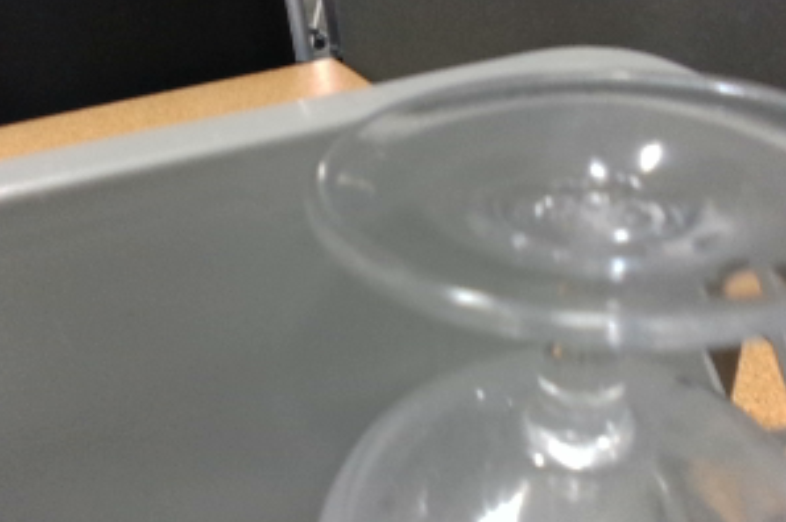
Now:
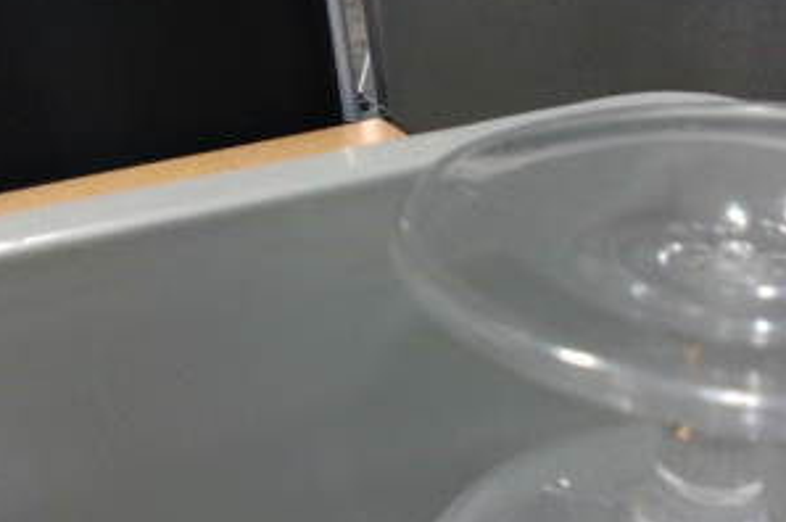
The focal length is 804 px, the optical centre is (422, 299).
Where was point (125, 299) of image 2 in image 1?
[79, 245]
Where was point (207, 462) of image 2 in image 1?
[162, 393]
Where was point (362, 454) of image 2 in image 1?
[306, 384]
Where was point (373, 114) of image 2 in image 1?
[325, 54]
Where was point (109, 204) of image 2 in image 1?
[60, 157]
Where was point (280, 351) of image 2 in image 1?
[226, 292]
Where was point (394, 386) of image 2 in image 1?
[333, 321]
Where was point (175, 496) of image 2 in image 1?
[134, 424]
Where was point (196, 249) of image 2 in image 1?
[143, 198]
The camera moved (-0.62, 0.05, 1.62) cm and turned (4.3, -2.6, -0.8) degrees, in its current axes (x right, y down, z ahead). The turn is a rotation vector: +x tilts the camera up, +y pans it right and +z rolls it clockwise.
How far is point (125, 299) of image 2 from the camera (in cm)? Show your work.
In image 1: (79, 245)
Lens distortion: small
Without the rotation = (79, 245) rotated by (-4.3, 2.6, 0.8) degrees = (122, 301)
Disparity in x = 122 - 125 = -3 px, too small to triangulate
Estimated depth ≈ 14.0 cm
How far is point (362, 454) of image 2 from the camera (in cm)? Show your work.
In image 1: (306, 384)
Lens distortion: small
Without the rotation = (306, 384) rotated by (-4.3, 2.6, 0.8) degrees = (340, 444)
Disparity in x = 340 - 362 = -22 px
Pixels from centre = 340 - 422 = -82 px
Depth = (focal length * move right - pixels from centre * move ahead) / disparity = (804 * (-0.62) - (-82) * 1.62) / (-22) = (-498.48 - (-132.84)) / (-22) = -365.64 / (-22) = 16.6 cm
